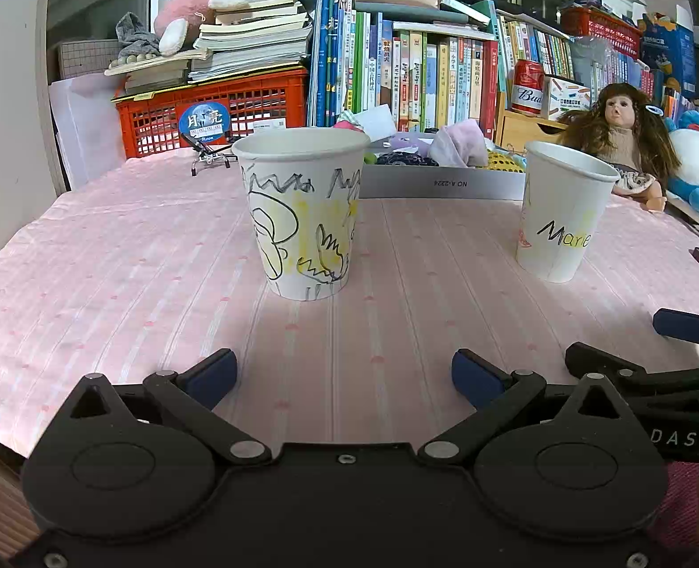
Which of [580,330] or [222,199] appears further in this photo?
[222,199]

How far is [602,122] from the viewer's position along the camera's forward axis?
1.370 ft

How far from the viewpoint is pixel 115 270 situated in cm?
21.5

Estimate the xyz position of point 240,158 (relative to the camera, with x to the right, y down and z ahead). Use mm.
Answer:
(-54, -62, 149)

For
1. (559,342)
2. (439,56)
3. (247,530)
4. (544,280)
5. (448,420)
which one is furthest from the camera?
(439,56)

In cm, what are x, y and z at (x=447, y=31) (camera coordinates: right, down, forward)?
(18.4, -46.5, 46.1)

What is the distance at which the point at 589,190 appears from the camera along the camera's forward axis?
164 mm

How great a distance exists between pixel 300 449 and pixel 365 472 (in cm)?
1.5

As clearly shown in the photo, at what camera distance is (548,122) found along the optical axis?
532 mm

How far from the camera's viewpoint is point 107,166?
1.556 feet

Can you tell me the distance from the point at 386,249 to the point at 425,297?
0.194ft

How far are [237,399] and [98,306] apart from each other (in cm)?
13.4

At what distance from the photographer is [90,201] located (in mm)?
352

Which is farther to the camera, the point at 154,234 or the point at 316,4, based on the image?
the point at 316,4

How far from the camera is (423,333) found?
174mm

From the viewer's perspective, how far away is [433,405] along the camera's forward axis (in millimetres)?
137

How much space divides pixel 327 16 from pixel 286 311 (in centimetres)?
53.2

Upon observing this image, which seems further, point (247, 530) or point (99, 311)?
point (99, 311)

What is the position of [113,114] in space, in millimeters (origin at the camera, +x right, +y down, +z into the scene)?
(-459, -325, 458)

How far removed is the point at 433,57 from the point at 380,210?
18.04 inches

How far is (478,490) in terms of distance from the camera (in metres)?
0.047

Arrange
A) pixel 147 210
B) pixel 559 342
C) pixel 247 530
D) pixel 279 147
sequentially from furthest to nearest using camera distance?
pixel 147 210 > pixel 279 147 > pixel 559 342 > pixel 247 530

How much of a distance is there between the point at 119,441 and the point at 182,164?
1.715 ft
